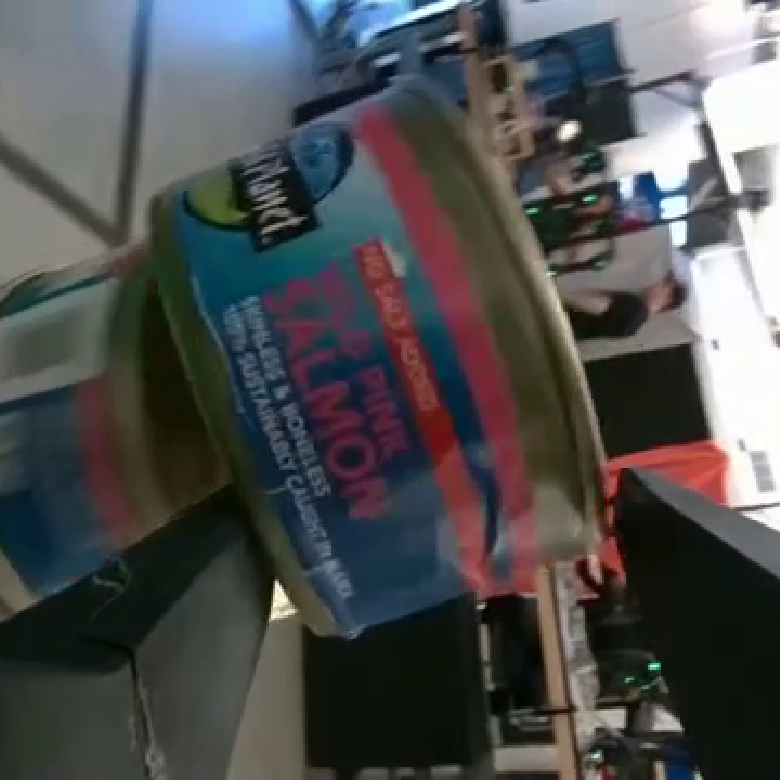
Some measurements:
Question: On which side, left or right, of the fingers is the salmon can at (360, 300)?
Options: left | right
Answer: left

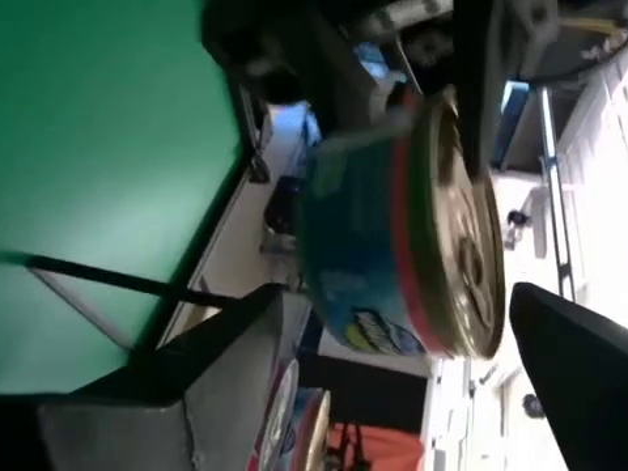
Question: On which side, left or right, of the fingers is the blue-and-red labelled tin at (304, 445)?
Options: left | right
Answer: left

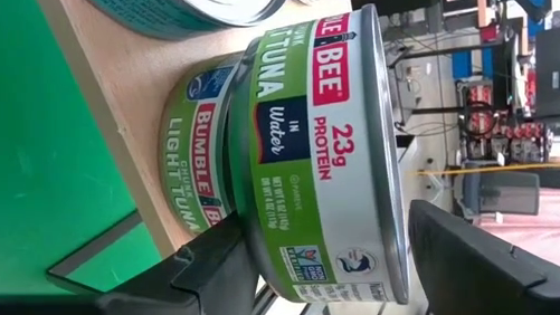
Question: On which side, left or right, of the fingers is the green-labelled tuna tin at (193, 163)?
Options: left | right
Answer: left

